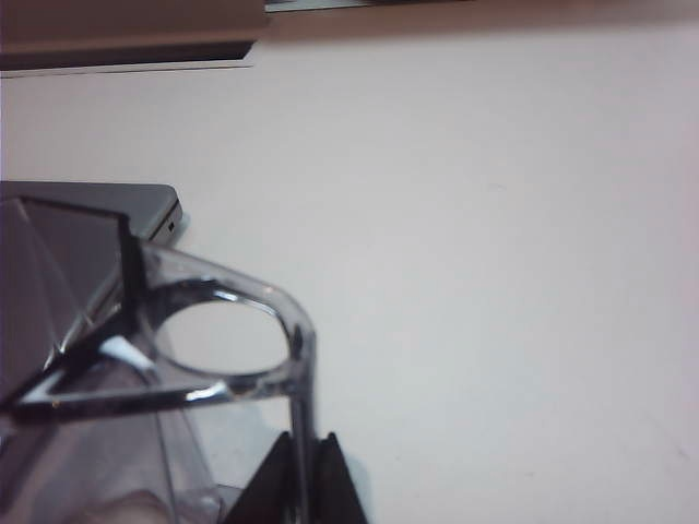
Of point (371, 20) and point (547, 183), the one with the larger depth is point (371, 20).
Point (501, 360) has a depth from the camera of 7.4 in.
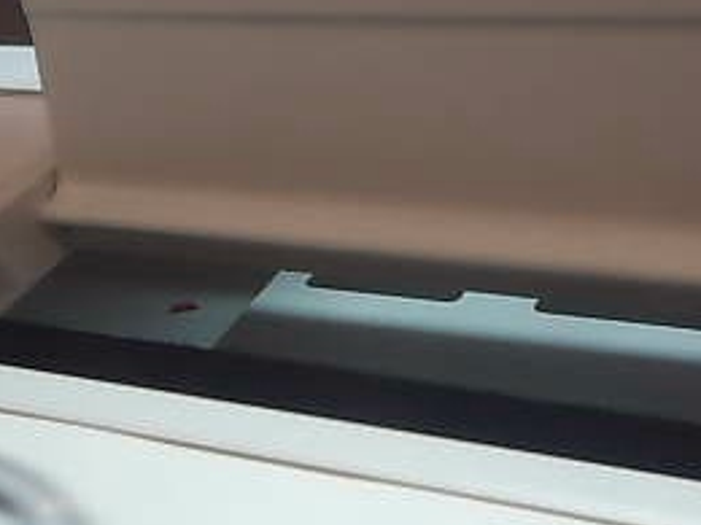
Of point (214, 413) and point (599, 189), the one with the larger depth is point (599, 189).
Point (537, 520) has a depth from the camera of 8.2 in.
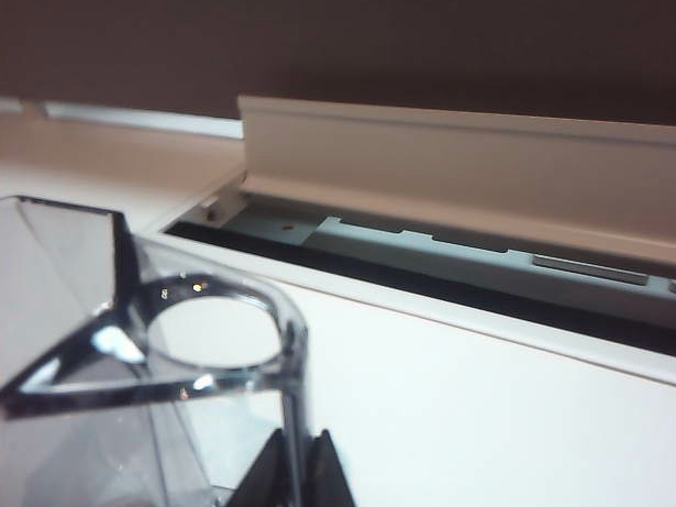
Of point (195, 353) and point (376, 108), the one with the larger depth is point (376, 108).
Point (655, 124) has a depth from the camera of 10.0 in.
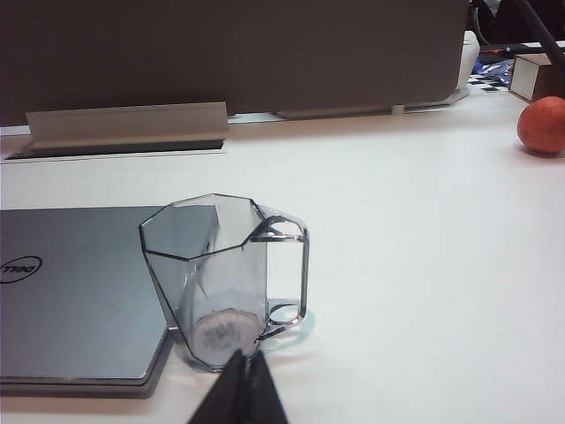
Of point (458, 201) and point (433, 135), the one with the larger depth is point (433, 135).
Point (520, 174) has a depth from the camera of 20.3 in.
